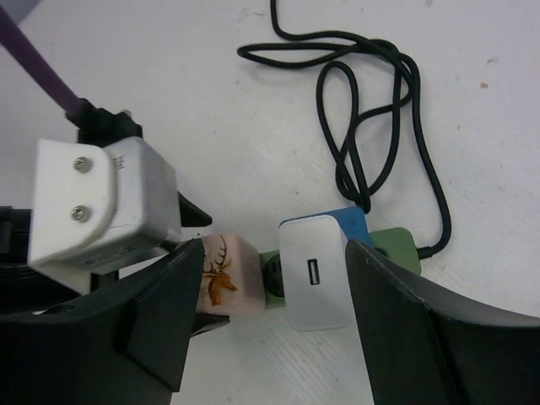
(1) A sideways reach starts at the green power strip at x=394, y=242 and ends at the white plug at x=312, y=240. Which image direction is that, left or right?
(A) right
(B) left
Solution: B
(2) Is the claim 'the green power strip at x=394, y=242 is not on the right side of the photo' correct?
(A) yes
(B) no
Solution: B
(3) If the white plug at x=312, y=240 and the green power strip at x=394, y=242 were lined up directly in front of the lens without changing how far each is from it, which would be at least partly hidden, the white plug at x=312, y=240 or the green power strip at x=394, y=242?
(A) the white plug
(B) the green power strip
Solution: B
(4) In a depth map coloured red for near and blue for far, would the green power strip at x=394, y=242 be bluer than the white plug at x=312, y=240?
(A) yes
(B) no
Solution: A
